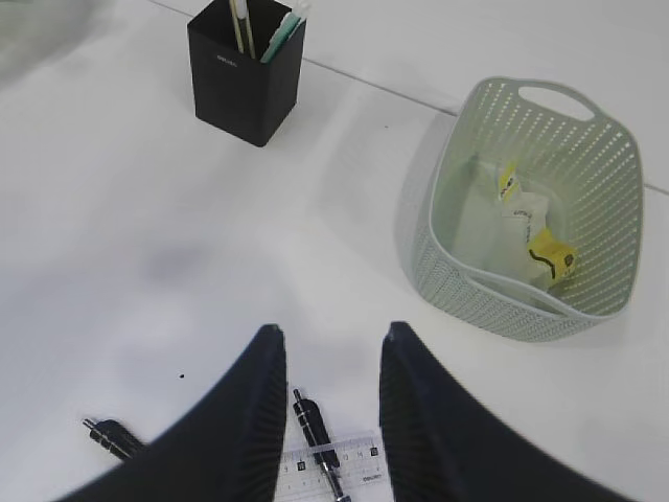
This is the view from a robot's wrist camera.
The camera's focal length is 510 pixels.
Between the ruler near (329,460) and the waste paper near (528,224), what's the distance in centimeters? Number only.
=> 27.1
I'd like to know the distance between the spot at pixel (75,473) and the black pen near (315,424). Use centimeters. Number only.
=> 15.3
Tell me how far into the scene the ruler near (329,460) sits, measured from the camera. Use centimeters. Number only.
=> 34.0
Roughly how far is the spot at pixel (237,166) from the spot at pixel (352,69) in the actual scene in centimeters? Number only.
=> 18.3
Compute the depth of the spot at pixel (75,473) in camera coordinates. Use centimeters. Number only.
=> 32.4
